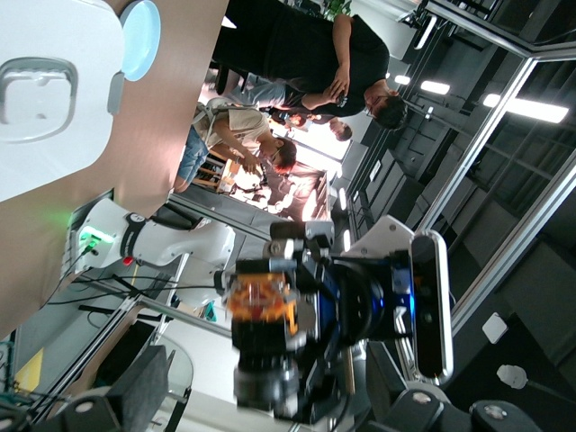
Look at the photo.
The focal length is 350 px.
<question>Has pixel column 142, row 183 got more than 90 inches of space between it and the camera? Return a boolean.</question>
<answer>False</answer>
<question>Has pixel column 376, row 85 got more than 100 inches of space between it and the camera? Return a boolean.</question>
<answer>False</answer>
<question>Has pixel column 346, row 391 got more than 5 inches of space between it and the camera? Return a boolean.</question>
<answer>True</answer>
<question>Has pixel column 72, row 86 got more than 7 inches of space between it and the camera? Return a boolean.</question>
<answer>True</answer>
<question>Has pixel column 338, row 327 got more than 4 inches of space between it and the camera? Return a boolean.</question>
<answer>True</answer>
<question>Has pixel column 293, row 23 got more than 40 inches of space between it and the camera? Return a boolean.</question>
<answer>True</answer>
